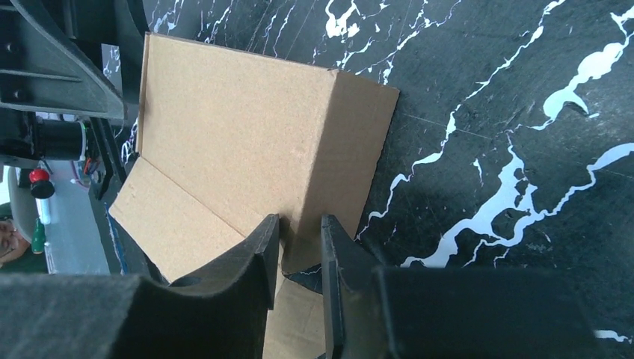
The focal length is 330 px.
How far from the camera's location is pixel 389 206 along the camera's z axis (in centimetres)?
16.5

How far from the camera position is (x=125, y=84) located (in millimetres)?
306

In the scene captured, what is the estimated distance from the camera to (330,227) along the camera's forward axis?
0.120 m

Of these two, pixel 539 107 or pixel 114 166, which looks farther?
pixel 114 166

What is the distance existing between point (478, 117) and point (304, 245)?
0.306 feet

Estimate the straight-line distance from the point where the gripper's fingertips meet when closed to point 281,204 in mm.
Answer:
12

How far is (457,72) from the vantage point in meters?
0.141

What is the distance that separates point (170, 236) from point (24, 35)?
0.539 feet

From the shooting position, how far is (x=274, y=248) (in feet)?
0.381

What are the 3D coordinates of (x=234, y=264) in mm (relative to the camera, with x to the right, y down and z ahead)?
(-22, 22, 86)

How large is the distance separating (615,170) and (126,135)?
1.530 ft

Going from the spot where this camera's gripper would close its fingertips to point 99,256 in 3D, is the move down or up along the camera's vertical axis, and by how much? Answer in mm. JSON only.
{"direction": "down", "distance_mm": 99}

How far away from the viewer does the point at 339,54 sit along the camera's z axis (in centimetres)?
18.3

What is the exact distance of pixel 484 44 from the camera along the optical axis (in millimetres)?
133

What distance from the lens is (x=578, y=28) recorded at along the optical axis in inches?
4.45

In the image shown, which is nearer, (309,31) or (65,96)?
(309,31)

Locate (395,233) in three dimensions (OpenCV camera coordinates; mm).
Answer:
(39, 26, 163)

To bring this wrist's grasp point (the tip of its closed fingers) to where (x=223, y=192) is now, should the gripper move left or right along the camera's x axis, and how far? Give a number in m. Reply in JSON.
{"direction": "left", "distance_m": 0.043}

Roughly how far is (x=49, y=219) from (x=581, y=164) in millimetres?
1007

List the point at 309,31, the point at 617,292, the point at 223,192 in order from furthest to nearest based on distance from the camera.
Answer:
the point at 309,31, the point at 223,192, the point at 617,292

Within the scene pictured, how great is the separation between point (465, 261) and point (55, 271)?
0.927m

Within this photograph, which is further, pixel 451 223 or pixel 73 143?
pixel 73 143

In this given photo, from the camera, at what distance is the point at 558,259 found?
0.390 feet

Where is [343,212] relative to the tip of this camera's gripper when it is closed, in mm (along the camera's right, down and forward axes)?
(21, -3, 11)

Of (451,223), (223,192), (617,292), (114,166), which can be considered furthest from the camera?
(114,166)

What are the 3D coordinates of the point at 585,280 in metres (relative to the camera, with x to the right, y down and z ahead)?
(0.095, 0.035, 0.114)

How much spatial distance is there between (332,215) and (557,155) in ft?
0.289
